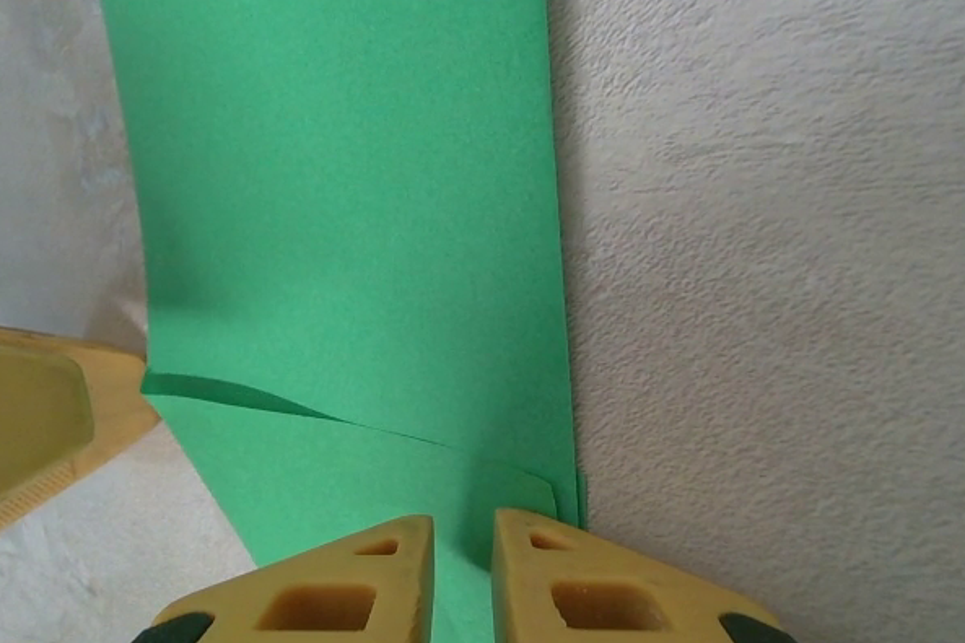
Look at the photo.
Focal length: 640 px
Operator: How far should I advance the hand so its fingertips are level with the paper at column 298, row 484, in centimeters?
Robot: 2.2 cm
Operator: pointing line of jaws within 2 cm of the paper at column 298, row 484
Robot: no
